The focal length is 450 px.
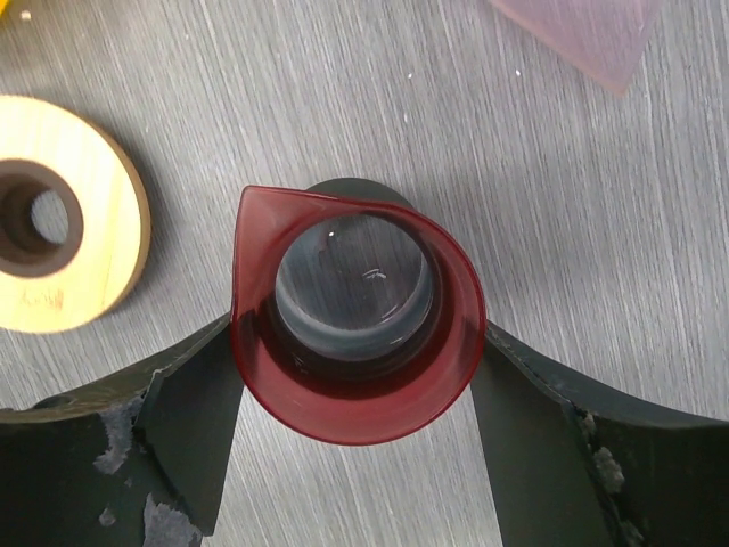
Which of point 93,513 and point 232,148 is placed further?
point 232,148

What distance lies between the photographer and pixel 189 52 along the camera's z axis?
0.771 ft

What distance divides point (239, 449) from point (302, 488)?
0.154ft

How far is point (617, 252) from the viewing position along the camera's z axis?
0.26m

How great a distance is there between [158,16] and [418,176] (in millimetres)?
161

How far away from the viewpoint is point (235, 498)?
0.28 meters

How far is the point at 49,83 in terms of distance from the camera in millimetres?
237

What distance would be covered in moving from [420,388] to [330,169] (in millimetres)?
150

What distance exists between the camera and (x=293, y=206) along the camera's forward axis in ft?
0.41

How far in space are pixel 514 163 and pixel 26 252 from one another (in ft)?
0.88

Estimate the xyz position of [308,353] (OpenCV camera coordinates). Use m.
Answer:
(-0.020, 0.028, 0.154)

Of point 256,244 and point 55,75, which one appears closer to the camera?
point 256,244

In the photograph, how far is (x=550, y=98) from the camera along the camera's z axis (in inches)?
9.46

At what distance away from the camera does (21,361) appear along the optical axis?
0.27 m

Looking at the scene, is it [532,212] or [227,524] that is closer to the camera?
[532,212]

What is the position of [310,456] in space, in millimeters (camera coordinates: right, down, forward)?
(-35, 114, 277)

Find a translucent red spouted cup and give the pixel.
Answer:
(355,315)

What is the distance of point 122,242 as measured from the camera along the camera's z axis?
22.7 centimetres
